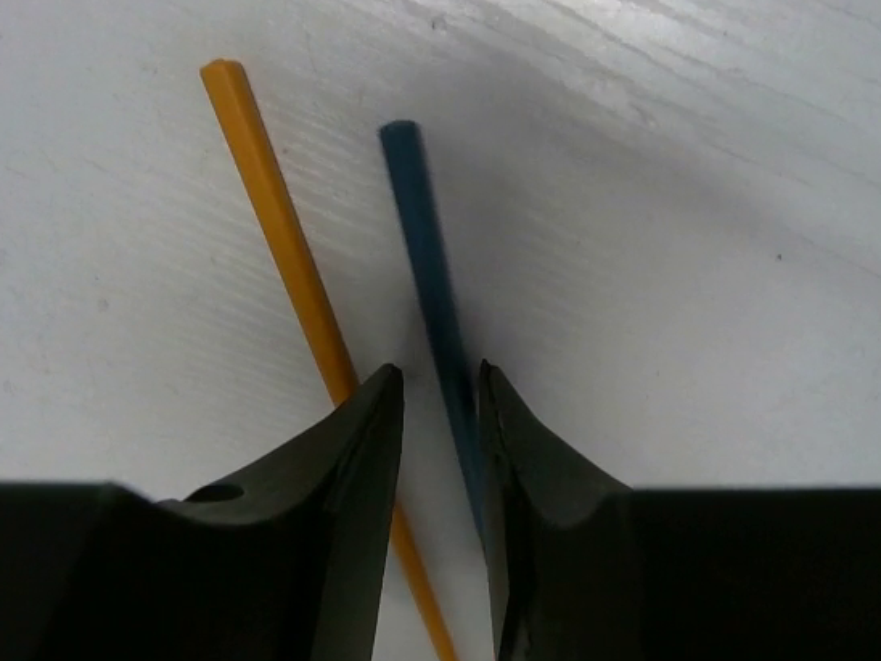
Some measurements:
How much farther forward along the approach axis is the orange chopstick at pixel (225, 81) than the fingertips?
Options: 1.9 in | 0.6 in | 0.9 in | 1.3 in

1.3 in

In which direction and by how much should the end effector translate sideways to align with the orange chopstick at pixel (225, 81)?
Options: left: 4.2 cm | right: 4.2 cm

left: 4.2 cm

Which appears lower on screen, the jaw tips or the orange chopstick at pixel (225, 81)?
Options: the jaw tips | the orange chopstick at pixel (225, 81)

the jaw tips

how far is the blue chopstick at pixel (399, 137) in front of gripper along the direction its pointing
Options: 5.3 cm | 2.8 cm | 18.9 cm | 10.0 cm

2.8 cm

